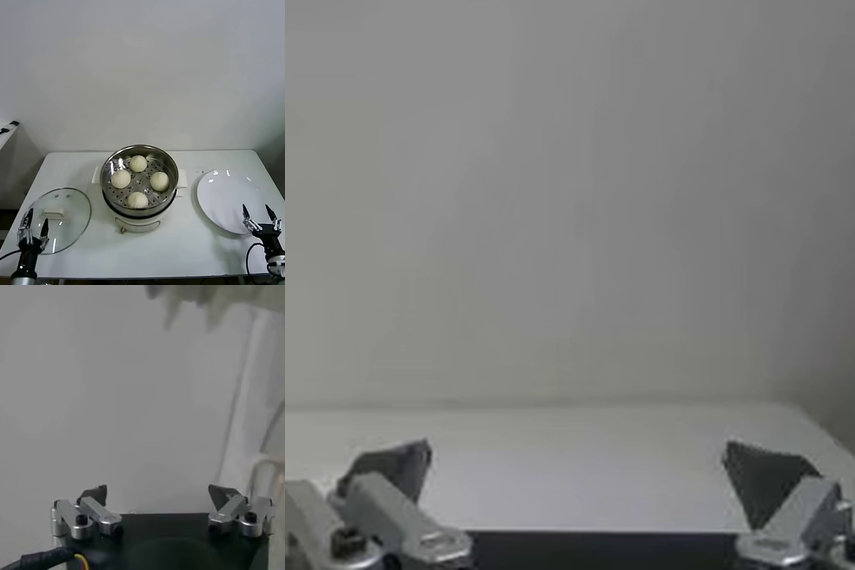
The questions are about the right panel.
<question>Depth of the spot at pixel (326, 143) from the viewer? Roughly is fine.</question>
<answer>In camera coordinates, the spot at pixel (326, 143) has a depth of 57 cm.</answer>
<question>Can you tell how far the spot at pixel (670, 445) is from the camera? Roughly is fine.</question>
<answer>The distance between the camera and the spot at pixel (670, 445) comes out to 55 cm.</answer>
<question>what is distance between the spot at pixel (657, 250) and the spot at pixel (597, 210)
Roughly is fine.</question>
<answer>As the crow flies, the spot at pixel (657, 250) to the spot at pixel (597, 210) is 6 cm.</answer>
